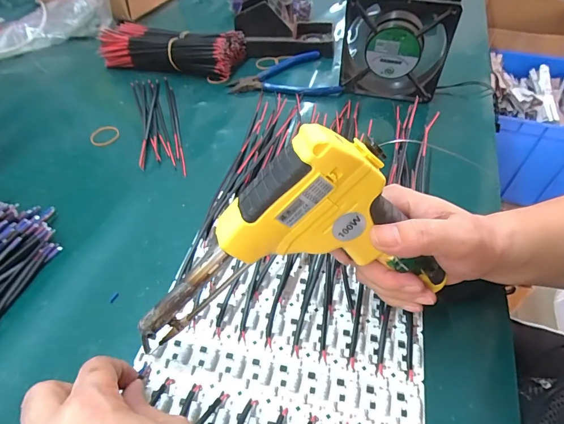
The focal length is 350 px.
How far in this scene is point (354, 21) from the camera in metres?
0.40

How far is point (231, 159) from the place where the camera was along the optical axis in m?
0.39

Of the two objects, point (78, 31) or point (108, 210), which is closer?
point (108, 210)

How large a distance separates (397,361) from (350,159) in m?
0.16

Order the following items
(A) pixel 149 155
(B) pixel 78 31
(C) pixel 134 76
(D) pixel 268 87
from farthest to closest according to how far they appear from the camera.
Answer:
1. (B) pixel 78 31
2. (C) pixel 134 76
3. (D) pixel 268 87
4. (A) pixel 149 155

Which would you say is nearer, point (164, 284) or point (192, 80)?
point (164, 284)

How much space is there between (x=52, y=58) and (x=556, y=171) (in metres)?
1.51

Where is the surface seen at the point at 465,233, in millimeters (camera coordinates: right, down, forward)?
(101, 12, 194)

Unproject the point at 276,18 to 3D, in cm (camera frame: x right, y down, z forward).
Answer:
(-0.8, -28.3, 51.8)

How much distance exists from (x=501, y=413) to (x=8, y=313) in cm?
36.0

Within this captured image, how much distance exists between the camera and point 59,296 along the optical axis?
0.28 meters

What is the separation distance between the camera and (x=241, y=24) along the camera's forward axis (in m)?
0.52

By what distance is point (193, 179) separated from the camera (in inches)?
14.67

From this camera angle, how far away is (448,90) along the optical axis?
474 mm

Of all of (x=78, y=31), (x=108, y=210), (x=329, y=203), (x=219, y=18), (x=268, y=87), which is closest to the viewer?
(x=329, y=203)

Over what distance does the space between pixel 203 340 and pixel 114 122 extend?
1.060 feet

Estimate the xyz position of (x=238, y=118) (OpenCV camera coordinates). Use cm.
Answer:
(-5.5, -11.7, 44.1)

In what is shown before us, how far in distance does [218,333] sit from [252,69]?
0.41 metres

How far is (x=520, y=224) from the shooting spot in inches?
9.91

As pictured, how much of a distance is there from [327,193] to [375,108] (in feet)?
1.07

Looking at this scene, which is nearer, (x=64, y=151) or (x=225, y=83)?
(x=64, y=151)

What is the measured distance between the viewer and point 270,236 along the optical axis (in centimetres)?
18.4

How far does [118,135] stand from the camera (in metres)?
0.43
